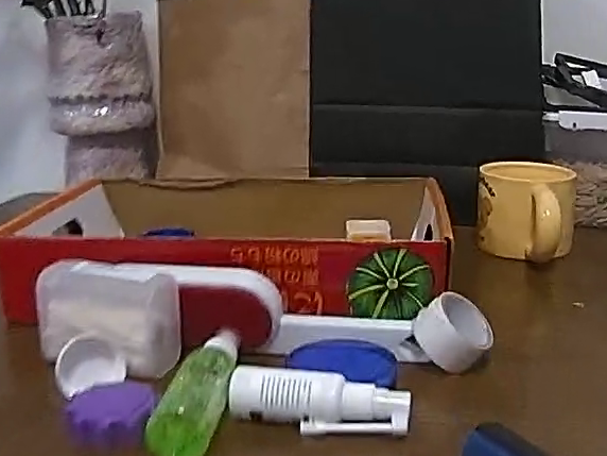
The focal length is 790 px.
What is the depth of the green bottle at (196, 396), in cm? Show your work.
Actual size ≈ 3.6 cm
Opposite edges: (167, 382), (226, 411)
Size in pixels = sqrt((226 - 167)^2 + (411 - 382)^2) = 66 px
Depth = focal length * actual size / size in pixels = 790 * 3.6 / 66 = 43.1 cm
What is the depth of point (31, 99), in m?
1.114
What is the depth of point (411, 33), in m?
0.800
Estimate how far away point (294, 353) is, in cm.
48.1
